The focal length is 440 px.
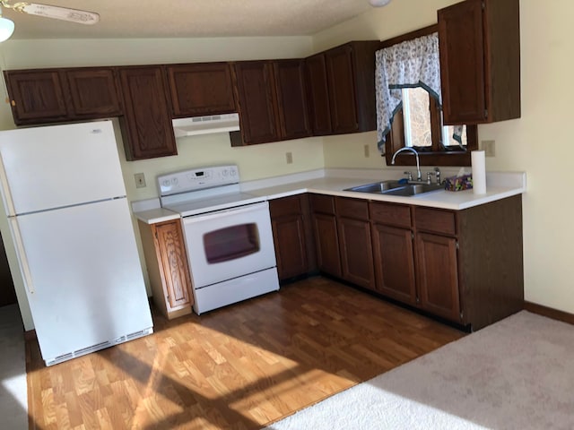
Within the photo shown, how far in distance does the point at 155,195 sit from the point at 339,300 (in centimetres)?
191

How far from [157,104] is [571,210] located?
3.18m

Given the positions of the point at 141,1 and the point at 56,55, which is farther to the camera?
the point at 56,55

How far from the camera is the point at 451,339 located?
114 inches

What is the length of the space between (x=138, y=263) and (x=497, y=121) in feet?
9.02

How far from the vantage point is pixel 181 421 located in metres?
2.39

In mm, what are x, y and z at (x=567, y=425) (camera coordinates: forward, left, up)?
(2008, -1271, -958)

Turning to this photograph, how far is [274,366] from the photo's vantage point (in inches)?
111

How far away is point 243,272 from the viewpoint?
3.94m

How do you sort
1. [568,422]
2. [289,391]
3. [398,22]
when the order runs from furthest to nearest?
[398,22], [289,391], [568,422]

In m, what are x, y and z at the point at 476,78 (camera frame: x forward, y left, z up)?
(2.77, -1.19, 0.86)

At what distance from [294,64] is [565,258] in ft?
9.35

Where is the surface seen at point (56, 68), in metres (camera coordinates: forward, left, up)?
(3.37, 1.76, 1.12)

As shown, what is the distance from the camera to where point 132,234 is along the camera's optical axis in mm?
3377

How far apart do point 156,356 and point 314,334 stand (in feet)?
3.74

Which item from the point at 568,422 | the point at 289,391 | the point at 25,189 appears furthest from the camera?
the point at 25,189

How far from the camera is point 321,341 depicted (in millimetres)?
3070

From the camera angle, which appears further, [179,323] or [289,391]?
[179,323]

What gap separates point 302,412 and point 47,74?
3013mm

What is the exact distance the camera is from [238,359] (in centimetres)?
299

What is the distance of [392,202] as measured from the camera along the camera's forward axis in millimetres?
3254

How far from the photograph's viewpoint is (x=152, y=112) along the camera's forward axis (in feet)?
12.3

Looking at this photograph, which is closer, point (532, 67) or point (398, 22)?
point (532, 67)
